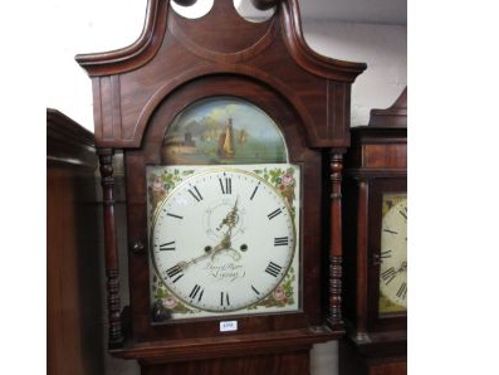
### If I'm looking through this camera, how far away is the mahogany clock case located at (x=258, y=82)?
92.6 centimetres.

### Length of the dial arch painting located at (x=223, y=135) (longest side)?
26.2 centimetres.

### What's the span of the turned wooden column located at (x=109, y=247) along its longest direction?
42.8 centimetres.

